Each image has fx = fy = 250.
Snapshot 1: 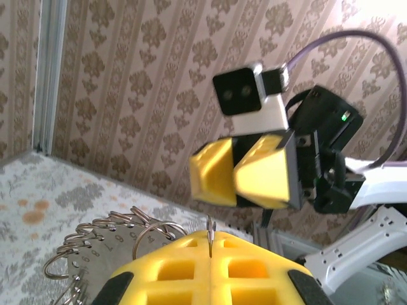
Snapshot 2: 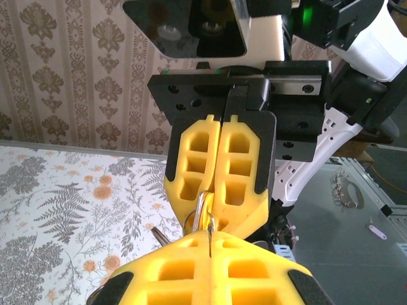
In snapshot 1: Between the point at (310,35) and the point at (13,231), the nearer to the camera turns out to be the point at (13,231).
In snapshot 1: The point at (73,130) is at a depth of 773 millimeters.
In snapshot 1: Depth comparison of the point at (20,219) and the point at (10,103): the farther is the point at (10,103).
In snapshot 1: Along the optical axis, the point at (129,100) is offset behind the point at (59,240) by 199 millimeters.
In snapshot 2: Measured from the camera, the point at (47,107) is 649 millimeters away.
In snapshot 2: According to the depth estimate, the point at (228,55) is 109 millimeters from the camera.
